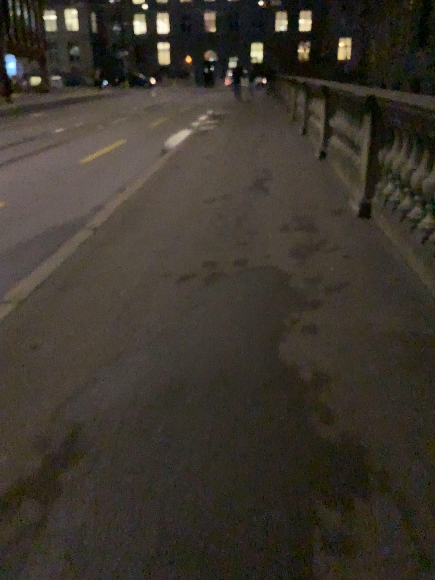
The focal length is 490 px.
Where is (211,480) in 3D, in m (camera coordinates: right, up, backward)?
(-0.02, -0.68, -1.68)

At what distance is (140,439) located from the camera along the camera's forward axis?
74.4 inches

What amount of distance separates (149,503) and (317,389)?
0.89 m

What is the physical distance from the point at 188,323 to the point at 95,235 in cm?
208

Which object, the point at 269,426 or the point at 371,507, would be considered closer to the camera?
the point at 371,507

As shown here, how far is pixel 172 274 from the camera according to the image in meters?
3.49

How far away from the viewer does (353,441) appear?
1.82 meters

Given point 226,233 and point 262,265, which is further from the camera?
point 226,233

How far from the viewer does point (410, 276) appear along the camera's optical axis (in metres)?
3.19

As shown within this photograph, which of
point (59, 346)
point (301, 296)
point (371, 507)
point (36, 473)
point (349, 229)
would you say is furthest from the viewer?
point (349, 229)

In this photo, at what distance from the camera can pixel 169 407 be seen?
6.78 feet

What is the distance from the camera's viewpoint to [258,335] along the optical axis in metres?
2.61

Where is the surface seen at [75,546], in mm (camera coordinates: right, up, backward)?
(-428, -792, -1464)

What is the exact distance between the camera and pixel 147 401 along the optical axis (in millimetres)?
2117

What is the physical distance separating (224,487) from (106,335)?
1.27 m

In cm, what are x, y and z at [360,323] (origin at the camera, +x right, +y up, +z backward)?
(79, -22, -266)

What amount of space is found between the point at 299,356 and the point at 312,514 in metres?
0.95

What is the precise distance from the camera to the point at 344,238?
13.2 ft

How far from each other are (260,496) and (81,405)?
90cm

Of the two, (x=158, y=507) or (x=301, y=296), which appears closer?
(x=158, y=507)

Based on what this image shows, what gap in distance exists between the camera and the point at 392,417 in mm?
1943

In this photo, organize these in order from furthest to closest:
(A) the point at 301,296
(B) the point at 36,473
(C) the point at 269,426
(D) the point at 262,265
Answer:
(D) the point at 262,265 > (A) the point at 301,296 > (C) the point at 269,426 > (B) the point at 36,473

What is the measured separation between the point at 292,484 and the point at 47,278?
2494 millimetres
